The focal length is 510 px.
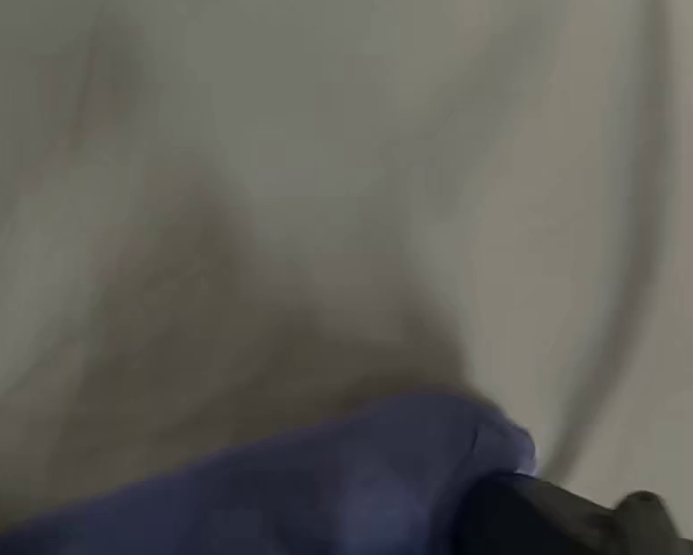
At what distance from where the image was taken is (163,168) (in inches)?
3.40

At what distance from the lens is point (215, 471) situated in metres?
0.080

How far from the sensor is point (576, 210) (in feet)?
0.357

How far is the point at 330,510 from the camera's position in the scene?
0.226ft

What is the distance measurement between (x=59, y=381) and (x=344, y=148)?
6.8 cm

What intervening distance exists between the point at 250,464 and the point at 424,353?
1.46 inches

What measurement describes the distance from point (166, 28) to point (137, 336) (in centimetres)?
6.4

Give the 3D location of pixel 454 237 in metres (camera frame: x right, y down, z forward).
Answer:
(0.021, -0.008, 0.099)

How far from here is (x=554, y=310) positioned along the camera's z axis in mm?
103

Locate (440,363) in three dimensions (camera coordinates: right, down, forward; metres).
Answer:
(0.018, 0.016, 0.094)

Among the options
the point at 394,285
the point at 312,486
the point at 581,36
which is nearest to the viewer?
the point at 312,486

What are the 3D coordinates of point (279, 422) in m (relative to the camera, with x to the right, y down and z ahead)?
(-0.011, 0.025, 0.084)

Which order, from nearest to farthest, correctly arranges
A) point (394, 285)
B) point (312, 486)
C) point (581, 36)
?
1. point (312, 486)
2. point (394, 285)
3. point (581, 36)

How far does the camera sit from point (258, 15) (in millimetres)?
97

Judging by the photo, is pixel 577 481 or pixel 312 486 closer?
pixel 312 486

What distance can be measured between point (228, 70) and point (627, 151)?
99 millimetres

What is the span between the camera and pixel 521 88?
11.1cm

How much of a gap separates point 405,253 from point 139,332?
51mm

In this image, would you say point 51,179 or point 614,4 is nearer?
point 51,179

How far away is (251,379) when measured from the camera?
8.4 centimetres

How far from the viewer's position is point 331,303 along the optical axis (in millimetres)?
90

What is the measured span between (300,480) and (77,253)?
0.054 metres

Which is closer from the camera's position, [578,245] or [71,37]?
[71,37]
